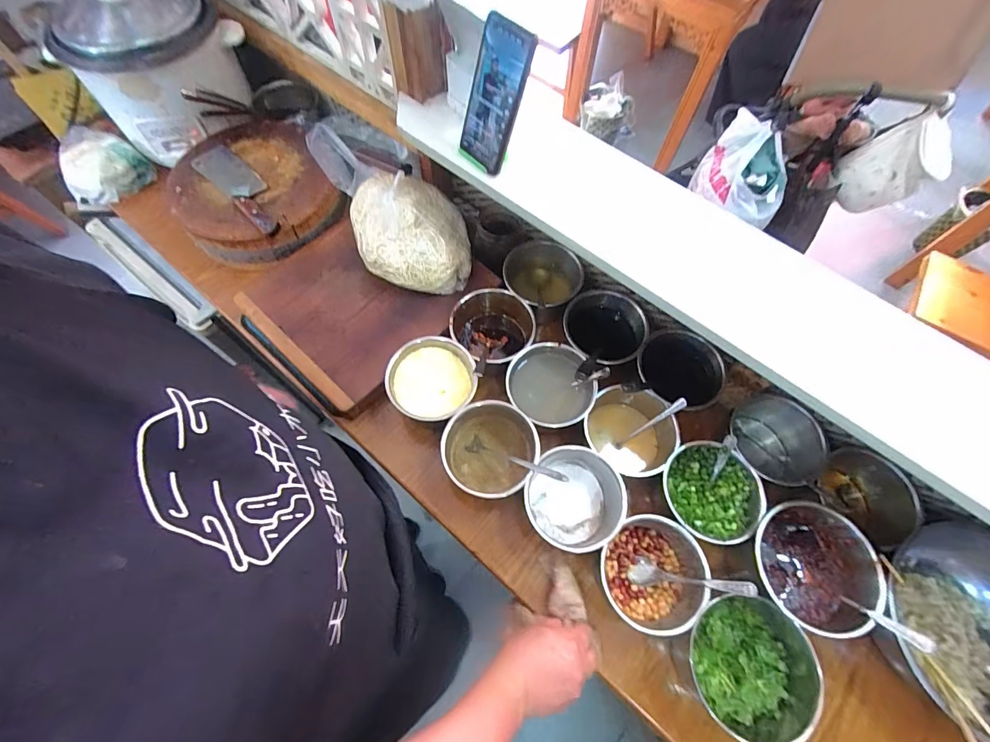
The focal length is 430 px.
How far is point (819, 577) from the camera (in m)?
0.505
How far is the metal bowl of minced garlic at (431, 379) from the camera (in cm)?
67.0
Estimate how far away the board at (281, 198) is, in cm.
79.8
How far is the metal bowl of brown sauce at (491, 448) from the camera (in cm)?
63.1
